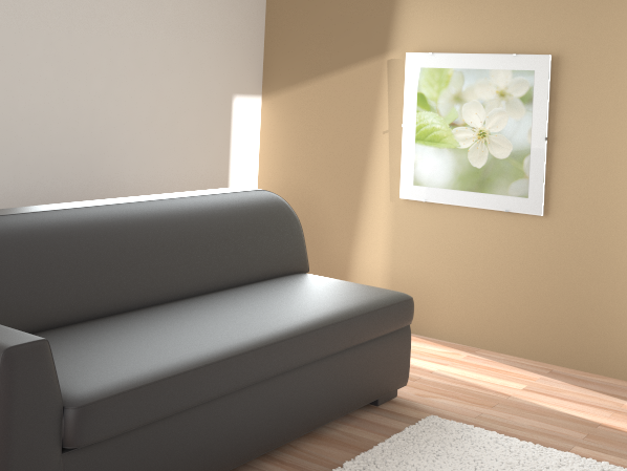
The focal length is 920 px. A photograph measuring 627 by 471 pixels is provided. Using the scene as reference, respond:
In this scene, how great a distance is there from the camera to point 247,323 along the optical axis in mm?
3385

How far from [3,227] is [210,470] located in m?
1.06

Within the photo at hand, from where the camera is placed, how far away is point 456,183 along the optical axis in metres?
5.03

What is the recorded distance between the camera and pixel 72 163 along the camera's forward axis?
14.8ft

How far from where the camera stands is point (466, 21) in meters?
4.92

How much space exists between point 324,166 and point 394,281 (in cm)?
79

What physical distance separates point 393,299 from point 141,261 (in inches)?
43.5

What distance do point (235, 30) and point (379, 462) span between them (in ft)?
9.60

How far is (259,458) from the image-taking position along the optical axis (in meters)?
3.43

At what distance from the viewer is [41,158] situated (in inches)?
170

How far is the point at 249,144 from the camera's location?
5669 mm

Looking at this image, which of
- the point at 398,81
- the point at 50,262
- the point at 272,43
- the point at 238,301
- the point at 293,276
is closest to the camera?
the point at 50,262

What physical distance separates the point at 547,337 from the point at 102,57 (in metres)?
2.67

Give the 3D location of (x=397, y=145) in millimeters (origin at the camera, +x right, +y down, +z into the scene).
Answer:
(475, -509, 5224)

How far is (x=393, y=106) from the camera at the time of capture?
5211 millimetres

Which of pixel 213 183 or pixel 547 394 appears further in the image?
pixel 213 183

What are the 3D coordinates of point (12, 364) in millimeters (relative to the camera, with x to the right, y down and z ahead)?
(-757, 323, 2330)

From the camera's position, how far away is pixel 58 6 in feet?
14.0

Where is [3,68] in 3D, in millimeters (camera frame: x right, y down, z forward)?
(-1410, -751, 4064)

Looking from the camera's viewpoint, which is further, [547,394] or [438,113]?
[438,113]

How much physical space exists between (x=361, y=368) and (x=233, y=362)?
897mm

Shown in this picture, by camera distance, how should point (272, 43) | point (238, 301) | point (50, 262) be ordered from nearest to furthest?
1. point (50, 262)
2. point (238, 301)
3. point (272, 43)

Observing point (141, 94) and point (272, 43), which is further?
point (272, 43)
